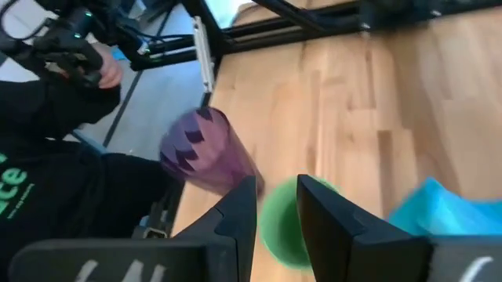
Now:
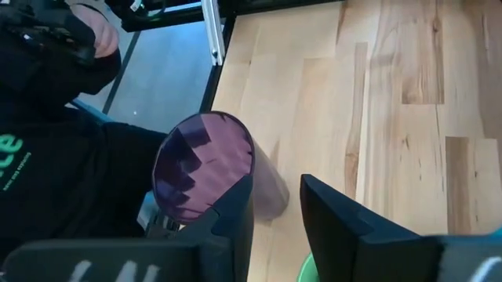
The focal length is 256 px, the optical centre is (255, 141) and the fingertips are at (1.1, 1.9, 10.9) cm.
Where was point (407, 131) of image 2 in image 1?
[351, 129]
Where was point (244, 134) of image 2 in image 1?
[227, 128]
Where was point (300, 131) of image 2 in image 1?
[272, 135]
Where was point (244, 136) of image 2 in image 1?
[228, 130]
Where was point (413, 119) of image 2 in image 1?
[355, 121]
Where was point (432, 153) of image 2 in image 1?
[368, 143]
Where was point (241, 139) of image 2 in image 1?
[226, 133]
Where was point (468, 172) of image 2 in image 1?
[393, 154]
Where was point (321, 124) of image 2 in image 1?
[288, 129]
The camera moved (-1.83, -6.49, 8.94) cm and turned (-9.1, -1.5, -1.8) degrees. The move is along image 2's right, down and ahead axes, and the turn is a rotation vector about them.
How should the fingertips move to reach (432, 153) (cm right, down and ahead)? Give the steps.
Match in image 1: (368, 143)
Lens distortion: small
With the camera's turn undone = (368, 143) rotated by (9.1, 1.5, 1.8) degrees = (378, 106)
Disparity in x = 378 - 432 = -54 px
Pixels from centre = 378 - 255 = 123 px
Depth = (focal length · move right - pixels from centre · move ahead) / disparity = (256 · (-1.83) - 123 · 8.94) / (-54) = (-468.48 - 1099.62) / (-54) = -1568.1 / (-54) = 29.0 cm
Right of the camera ≈ 20.2 cm
Down from the camera ≈ 1.4 cm
Offset = (right, down, depth) - fingertips = (20.2, 1.4, 29.0) - (1.1, 1.9, 10.9) = (19.1, -0.5, 18.1) cm
Is that point where the fingertips would close? no
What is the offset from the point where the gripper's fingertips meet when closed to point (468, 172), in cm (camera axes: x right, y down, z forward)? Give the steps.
Match in image 1: (393, 154)
Lens distortion: small
With the camera's turn undone = (393, 154) rotated by (9.1, 1.5, 1.8) degrees = (402, 118)
Disparity in x = 402 - 468 = -66 px
Pixels from centre = 402 - 255 = 147 px
Depth = (focal length · move right - pixels from centre · move ahead) / disparity = (256 · (-1.83) - 147 · 8.94) / (-66) = (-468.48 - 1314.18) / (-66) = -1782.66 / (-66) = 27.0 cm
Right of the camera ≈ 22.8 cm
Down from the camera ≈ 3.4 cm
Offset = (right, down, depth) - fingertips = (22.8, 3.4, 27.0) - (1.1, 1.9, 10.9) = (21.7, 1.5, 16.1) cm
Is that point where the fingertips would close? no
